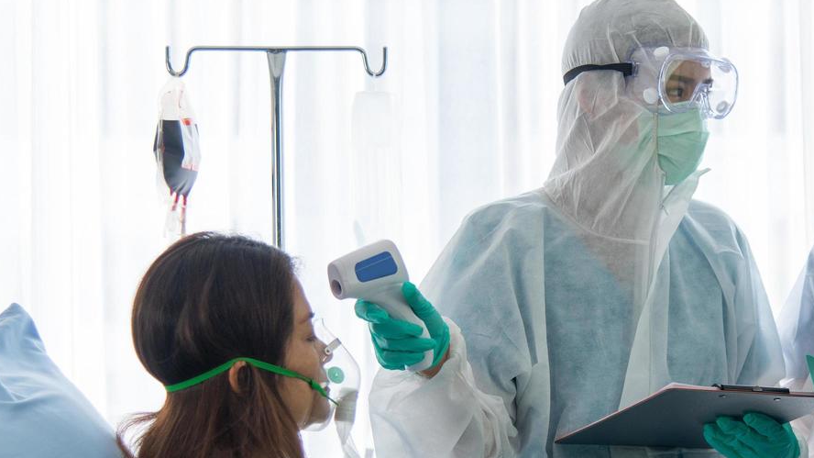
From the lens, the black clipboard is about 1.94 meters away.
The distance from the camera to the point at (218, 412) is 1.72 meters.
Between the point at (313, 199) and the iv bag at (176, 154), the one more in the foreground is the iv bag at (176, 154).
The vector from the black clipboard at (692, 415) to the iv bag at (176, 154) has a length of 0.76 meters.
The oxygen mask on face at (340, 380) has a depth from the camera of 1.86 meters.
